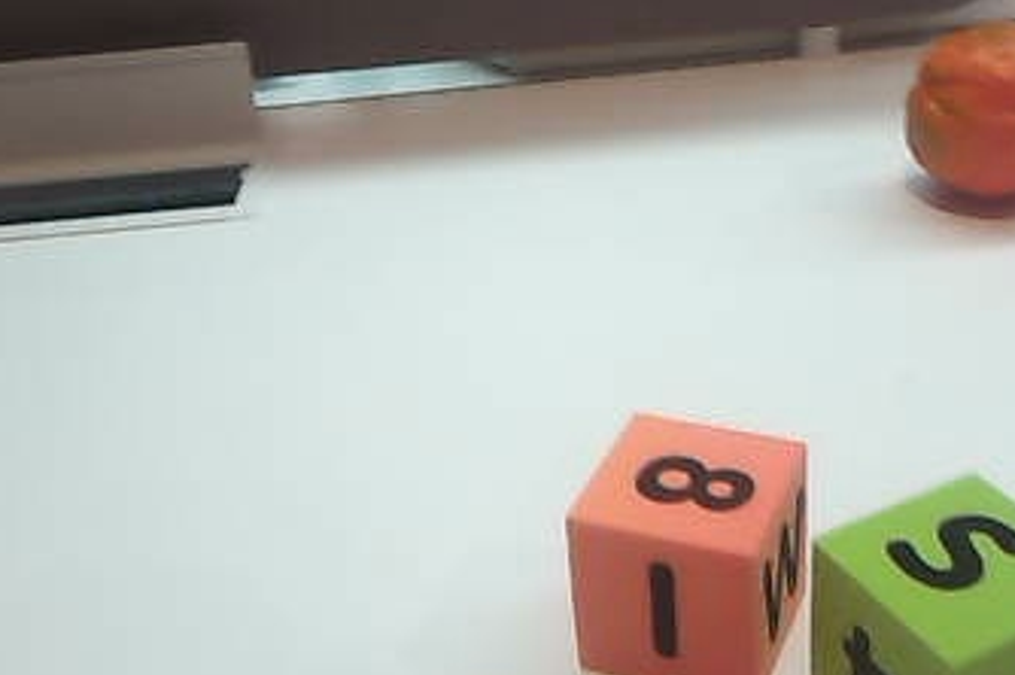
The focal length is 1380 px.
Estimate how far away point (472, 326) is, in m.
0.548
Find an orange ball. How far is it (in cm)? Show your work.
Location: (998, 101)
Edges: (999, 22), (999, 196)
Size in the image = 196 − 22 = 174 px
True size ≈ 7.3 cm
Depth = focal length × true size ÷ size in the image = 1380 × 7.3 ÷ 174 = 57.9 cm
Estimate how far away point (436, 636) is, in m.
0.390
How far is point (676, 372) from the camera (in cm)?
50.4
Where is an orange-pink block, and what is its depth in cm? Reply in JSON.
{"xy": [688, 521], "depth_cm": 34.6}
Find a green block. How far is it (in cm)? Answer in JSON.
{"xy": [964, 627], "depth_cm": 30.6}
